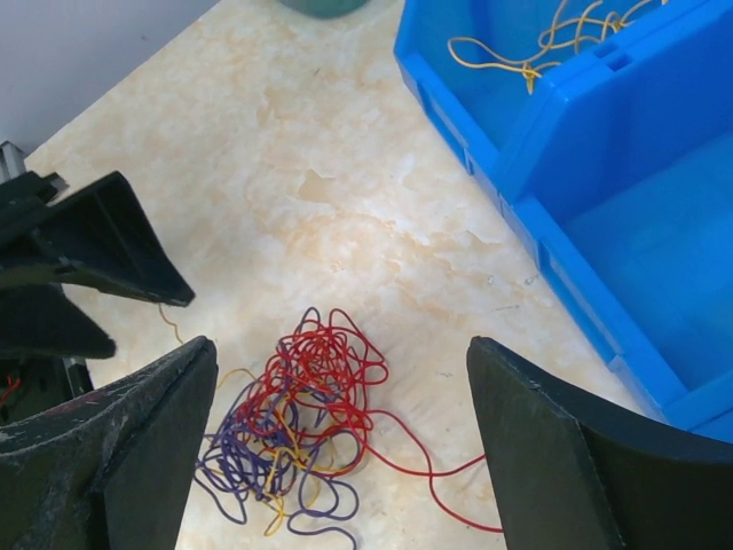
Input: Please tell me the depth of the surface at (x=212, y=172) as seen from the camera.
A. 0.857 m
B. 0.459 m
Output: B.
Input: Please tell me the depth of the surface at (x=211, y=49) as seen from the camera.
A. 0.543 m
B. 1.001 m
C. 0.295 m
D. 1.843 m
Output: A.
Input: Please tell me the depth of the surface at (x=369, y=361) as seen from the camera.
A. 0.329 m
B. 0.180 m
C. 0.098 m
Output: A.
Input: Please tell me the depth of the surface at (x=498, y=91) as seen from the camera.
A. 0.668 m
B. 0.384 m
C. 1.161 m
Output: B.
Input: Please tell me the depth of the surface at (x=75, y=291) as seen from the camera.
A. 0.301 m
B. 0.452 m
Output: B.
